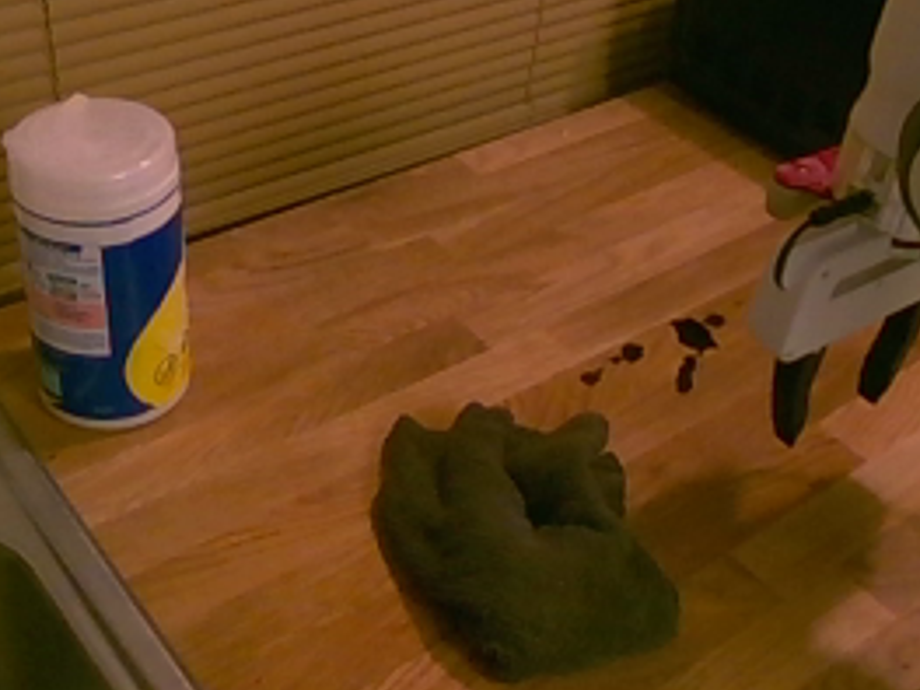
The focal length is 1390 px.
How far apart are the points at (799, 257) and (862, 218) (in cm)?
4.9
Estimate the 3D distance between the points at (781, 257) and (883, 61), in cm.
12.2
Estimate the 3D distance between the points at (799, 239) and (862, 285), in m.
0.068
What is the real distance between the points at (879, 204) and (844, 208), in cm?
2.1
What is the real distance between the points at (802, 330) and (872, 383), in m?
0.170
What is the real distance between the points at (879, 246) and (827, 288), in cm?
4.2
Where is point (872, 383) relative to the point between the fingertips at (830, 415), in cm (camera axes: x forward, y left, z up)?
1.6, -3.3, 1.9
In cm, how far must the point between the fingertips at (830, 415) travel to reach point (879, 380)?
4.3
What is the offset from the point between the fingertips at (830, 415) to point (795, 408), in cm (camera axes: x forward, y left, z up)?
-5.3, 3.5, 1.2
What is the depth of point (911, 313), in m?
0.905
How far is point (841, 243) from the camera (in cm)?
79.3
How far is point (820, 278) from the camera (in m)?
0.787
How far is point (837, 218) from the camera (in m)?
0.790
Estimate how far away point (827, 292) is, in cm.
80.0
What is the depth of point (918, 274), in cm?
85.8
